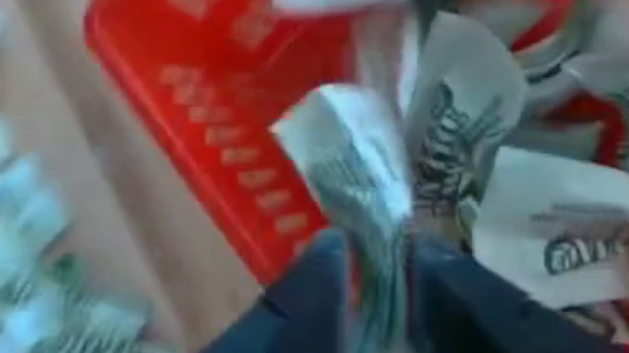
How far is point column 404, row 19 to the basket near column 579, row 136? Close to 2.2 inches.
In this picture, how far from the camera is point column 481, row 190? Its depth is about 5.4 inches.
Does the basket near column 579, row 136 fall at a range of less than 7.6 inches from the camera? (yes/no) yes
Tell me the distance from the viewpoint to point column 412, row 16. Approximately 5.9 inches.
How far is point column 543, row 69 from me, looking through this camera? It's 5.6 inches away.
